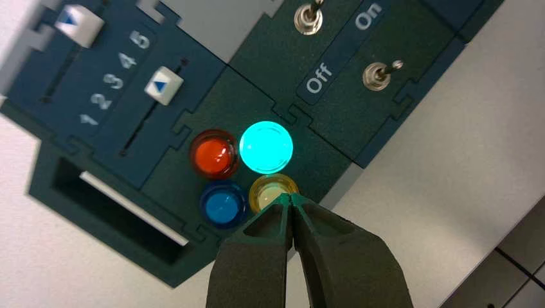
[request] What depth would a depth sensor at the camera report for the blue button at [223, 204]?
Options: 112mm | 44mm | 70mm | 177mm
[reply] 177mm
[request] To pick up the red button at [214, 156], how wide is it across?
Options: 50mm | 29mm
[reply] 29mm
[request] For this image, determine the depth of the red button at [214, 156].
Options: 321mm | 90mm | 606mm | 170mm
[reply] 170mm
